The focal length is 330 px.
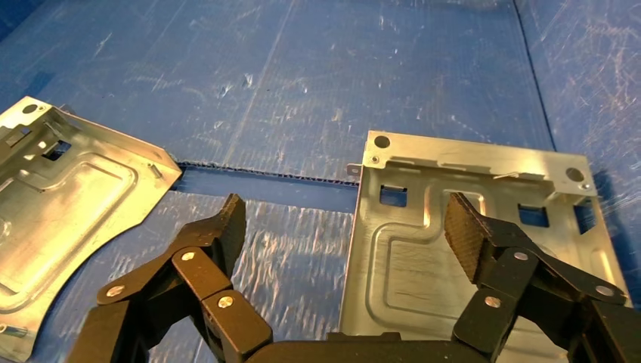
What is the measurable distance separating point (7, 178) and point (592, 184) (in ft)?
1.195

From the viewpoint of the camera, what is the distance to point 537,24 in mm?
283

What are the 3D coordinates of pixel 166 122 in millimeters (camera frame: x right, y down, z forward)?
(-119, -48, 251)

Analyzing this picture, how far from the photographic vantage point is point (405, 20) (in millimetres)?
318

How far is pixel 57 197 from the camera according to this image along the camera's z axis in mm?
213

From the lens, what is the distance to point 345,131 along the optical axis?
239mm

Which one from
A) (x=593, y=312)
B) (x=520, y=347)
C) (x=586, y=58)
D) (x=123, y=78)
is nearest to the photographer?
(x=593, y=312)

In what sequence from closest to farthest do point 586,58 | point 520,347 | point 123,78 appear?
1. point 520,347
2. point 586,58
3. point 123,78

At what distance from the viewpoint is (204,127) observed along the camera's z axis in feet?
0.805

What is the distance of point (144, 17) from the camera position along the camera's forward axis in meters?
0.336

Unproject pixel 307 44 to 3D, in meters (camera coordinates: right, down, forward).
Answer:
(-0.014, -0.128, 0.300)

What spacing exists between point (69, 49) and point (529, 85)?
0.416 meters

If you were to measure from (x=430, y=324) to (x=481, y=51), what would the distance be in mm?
243

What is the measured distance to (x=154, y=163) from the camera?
223 mm

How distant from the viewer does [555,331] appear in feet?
0.318

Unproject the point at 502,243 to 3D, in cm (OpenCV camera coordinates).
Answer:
(6.1, 2.0, 11.1)

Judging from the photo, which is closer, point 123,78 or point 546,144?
point 546,144

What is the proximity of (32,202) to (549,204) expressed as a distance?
12.68 inches

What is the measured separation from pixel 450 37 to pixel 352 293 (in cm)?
25.4

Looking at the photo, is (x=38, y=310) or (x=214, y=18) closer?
(x=38, y=310)

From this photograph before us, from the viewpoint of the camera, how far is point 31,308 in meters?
0.173

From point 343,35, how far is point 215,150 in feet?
0.549

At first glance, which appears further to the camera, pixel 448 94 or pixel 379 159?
pixel 448 94
